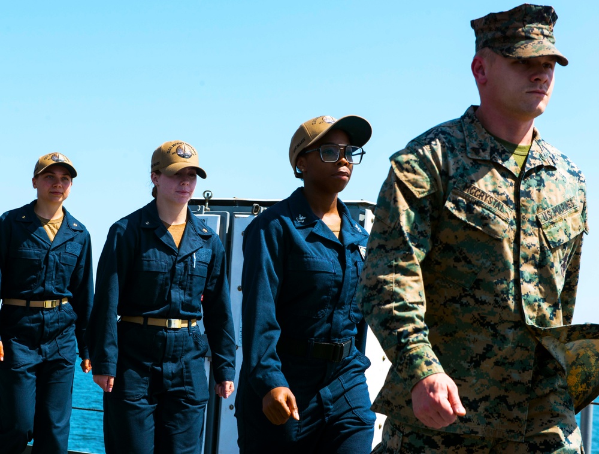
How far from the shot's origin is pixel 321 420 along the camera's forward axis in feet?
15.1

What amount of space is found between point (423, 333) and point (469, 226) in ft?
1.60

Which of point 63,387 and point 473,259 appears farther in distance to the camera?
point 63,387

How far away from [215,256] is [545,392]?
11.0ft

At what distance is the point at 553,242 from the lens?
3.34m

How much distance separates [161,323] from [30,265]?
216 cm

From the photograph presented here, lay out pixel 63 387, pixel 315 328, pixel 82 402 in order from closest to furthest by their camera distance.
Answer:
pixel 315 328
pixel 63 387
pixel 82 402

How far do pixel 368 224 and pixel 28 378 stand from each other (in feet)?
9.50

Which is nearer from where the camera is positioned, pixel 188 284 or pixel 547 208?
pixel 547 208

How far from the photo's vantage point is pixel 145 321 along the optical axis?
5797mm

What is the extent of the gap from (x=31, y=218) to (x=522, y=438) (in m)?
5.43

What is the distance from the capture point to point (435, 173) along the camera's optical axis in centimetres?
329

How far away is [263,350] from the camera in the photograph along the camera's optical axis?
14.5 ft

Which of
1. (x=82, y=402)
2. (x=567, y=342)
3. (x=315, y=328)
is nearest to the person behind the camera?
(x=567, y=342)

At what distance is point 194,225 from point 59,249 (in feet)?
6.27

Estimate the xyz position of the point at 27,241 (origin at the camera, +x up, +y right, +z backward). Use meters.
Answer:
(-0.11, -2.19, -7.54)

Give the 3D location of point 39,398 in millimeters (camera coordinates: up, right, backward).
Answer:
(-1353, -2051, -7371)

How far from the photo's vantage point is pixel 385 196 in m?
3.26

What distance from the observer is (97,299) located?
5.81 metres

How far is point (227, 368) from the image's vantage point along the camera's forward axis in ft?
20.1

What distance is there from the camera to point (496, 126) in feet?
11.3

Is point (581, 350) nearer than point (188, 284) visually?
Yes

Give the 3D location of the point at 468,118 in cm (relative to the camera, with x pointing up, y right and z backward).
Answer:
(40, 63, -350)
